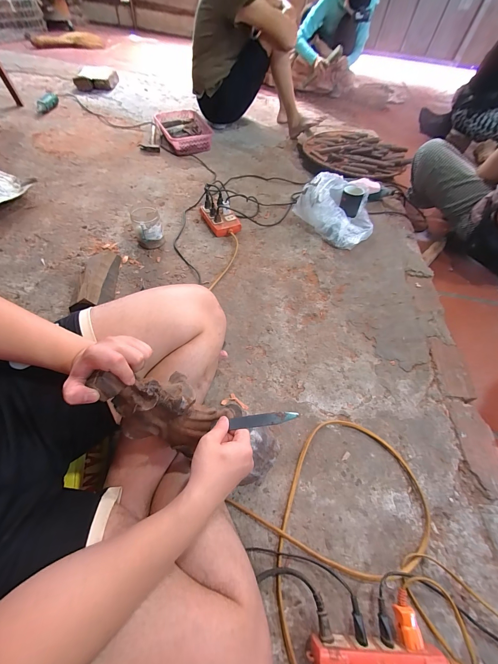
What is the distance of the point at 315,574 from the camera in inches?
18.27

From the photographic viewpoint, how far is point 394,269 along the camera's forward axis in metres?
0.87

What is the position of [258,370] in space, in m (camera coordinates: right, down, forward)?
(0.025, 0.103, 0.691)

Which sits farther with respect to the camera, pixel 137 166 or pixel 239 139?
pixel 239 139

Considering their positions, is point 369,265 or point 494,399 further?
point 369,265

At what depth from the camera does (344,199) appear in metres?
0.99

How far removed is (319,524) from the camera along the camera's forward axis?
0.51 m

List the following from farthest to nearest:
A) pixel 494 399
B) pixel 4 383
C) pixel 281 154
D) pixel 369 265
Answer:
pixel 281 154, pixel 369 265, pixel 494 399, pixel 4 383

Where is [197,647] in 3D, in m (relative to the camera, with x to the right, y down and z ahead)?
(-0.054, 0.335, 0.275)

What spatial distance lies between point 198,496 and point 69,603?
139 mm

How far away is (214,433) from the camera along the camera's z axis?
366 millimetres

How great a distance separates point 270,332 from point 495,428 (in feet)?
2.10

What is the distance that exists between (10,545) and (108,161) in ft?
4.55

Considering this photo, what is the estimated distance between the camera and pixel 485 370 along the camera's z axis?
783 mm

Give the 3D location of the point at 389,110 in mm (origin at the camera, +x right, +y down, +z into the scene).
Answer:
(930, -1465, 1716)

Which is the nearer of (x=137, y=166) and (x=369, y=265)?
(x=369, y=265)

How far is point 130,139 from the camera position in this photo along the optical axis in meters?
1.28

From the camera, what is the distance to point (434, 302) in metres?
0.80

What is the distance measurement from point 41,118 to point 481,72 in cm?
211.0

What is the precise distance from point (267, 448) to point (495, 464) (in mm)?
509

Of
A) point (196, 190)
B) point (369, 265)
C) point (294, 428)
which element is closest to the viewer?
point (294, 428)

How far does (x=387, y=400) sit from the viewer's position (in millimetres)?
645

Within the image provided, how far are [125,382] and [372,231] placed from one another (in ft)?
3.19
